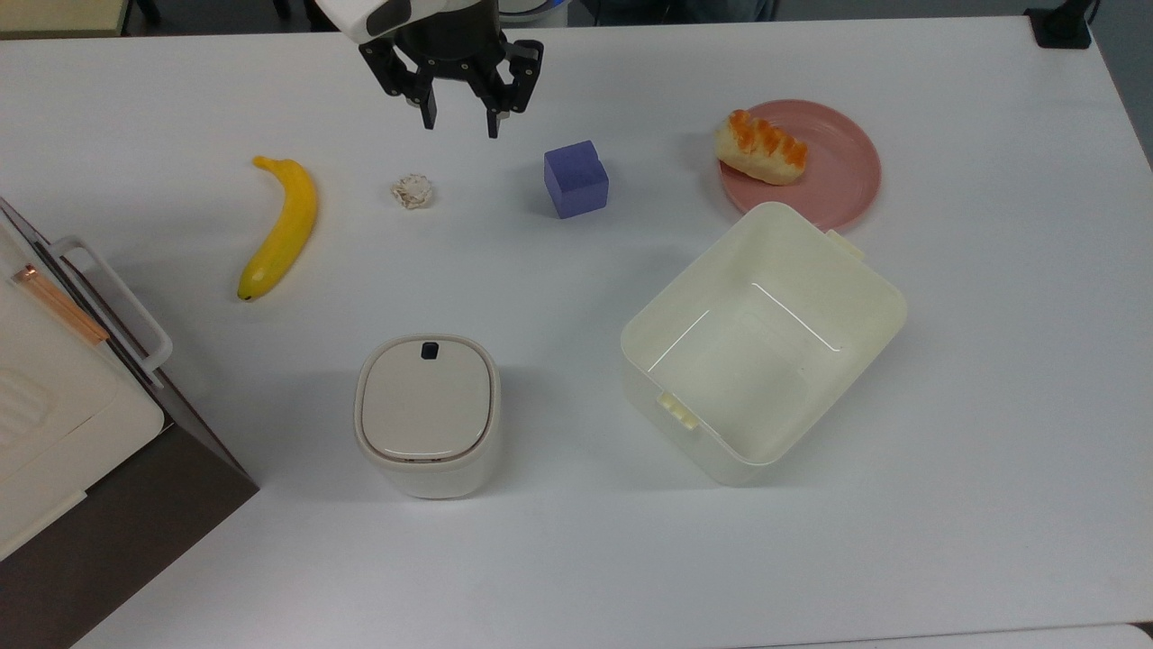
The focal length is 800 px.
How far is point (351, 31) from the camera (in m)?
0.498
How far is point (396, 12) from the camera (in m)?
0.507
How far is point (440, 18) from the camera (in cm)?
53.9
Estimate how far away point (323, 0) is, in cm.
49.7
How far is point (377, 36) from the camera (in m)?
0.611
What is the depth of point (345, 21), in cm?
49.1
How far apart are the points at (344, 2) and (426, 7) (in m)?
0.052
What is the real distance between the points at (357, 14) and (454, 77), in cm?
14.8
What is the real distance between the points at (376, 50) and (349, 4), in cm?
12.5
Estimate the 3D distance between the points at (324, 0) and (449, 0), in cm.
7.8
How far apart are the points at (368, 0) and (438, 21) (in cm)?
6.3
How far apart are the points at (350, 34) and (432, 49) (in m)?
0.080
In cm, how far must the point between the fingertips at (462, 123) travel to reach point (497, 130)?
3.4
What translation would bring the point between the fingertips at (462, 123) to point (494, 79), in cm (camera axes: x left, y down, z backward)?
-3.5, -2.1, 6.0
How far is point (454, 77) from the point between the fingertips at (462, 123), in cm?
7.5
